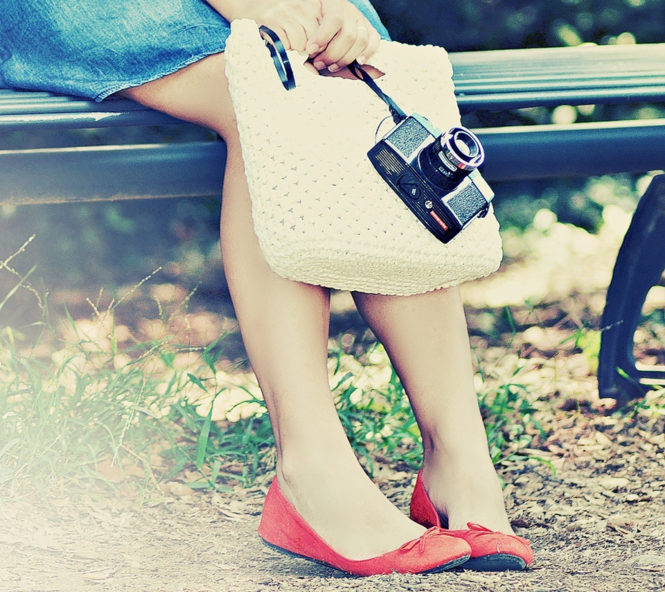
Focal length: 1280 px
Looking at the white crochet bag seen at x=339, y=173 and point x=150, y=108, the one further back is point x=150, y=108.
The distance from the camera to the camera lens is 4.5 ft.
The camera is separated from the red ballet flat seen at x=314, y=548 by 4.8 ft.
